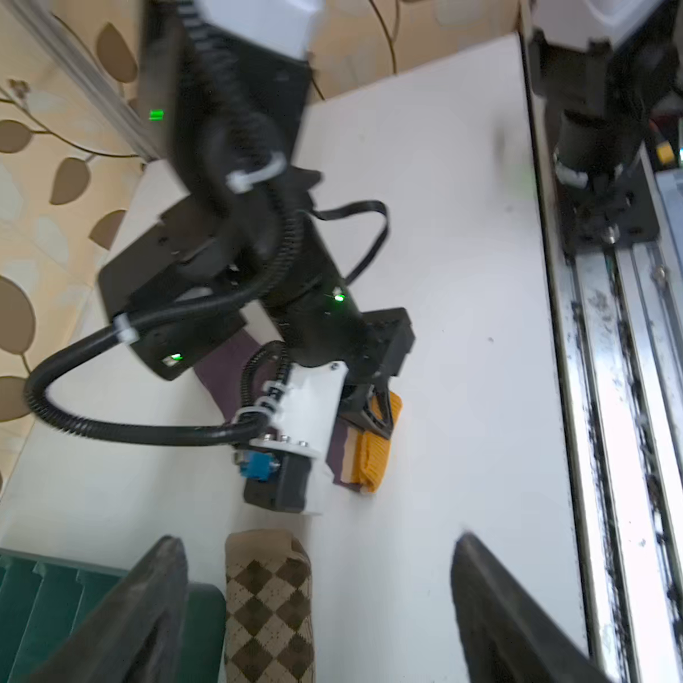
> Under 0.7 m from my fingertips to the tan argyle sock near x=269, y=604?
yes
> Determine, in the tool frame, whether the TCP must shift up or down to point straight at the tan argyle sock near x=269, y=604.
down
